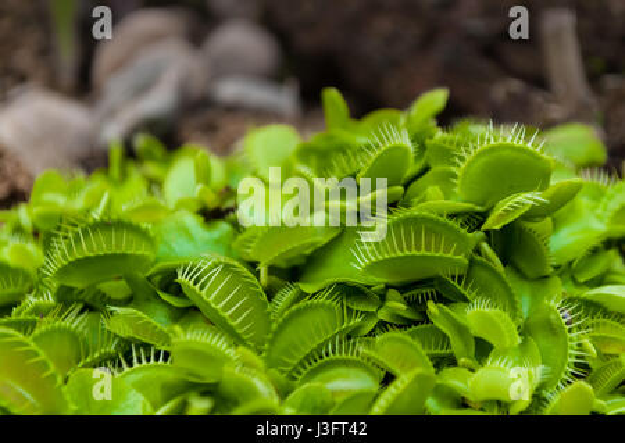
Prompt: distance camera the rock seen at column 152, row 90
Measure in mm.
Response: 350 millimetres

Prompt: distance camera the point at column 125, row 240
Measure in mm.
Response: 162 millimetres

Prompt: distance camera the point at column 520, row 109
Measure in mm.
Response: 290 millimetres

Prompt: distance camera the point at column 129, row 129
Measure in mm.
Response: 321 millimetres

